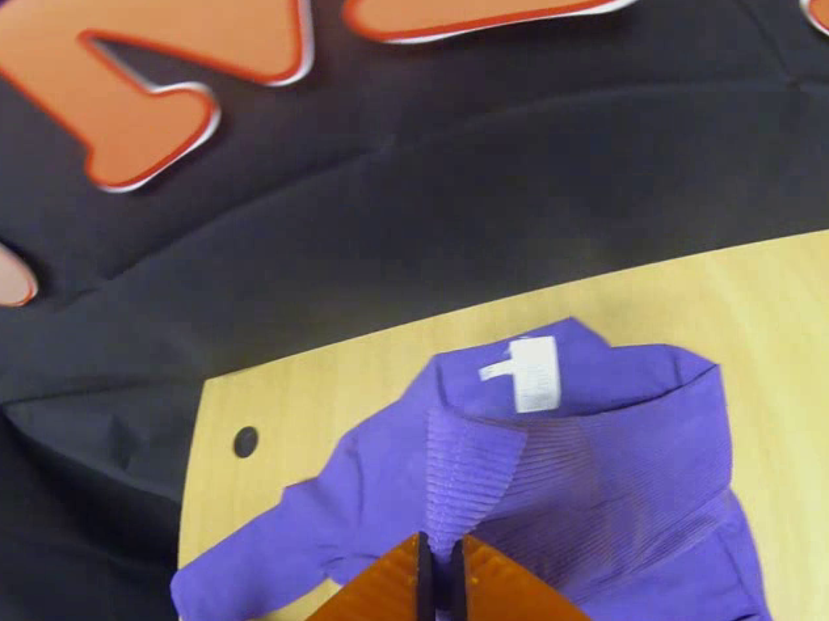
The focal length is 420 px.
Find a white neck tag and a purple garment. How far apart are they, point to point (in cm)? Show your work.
White neck tag: at (531, 371), depth ≈ 45.2 cm
Purple garment: at (619, 510), depth ≈ 30.3 cm
Gap across the image ≈ 13.5 cm
Depth gap = 45.2 - 30.3 = 14.9 cm
Straight-line distance = √(gap across the image² + depth gap²) = √(13.5² + 14.9²) = 20.1 cm
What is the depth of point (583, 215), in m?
0.344
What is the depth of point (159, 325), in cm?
43.3
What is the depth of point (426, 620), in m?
0.084
